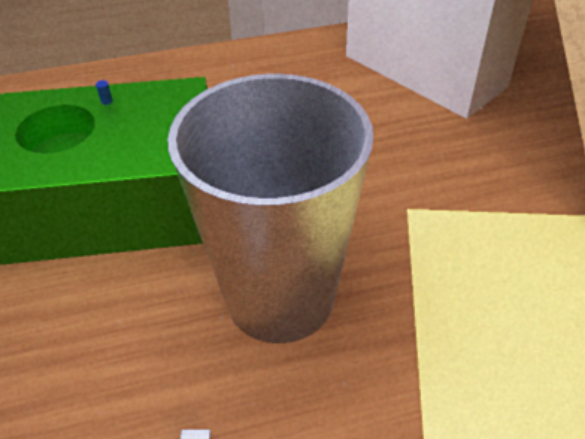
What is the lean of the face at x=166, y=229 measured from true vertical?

0°.

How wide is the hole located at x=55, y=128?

4.0cm.

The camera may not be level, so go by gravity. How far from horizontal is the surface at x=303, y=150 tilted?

83°.

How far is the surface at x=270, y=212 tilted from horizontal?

84°.

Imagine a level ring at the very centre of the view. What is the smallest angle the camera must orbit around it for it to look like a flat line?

46°.

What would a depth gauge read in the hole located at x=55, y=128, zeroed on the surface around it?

1.9cm.

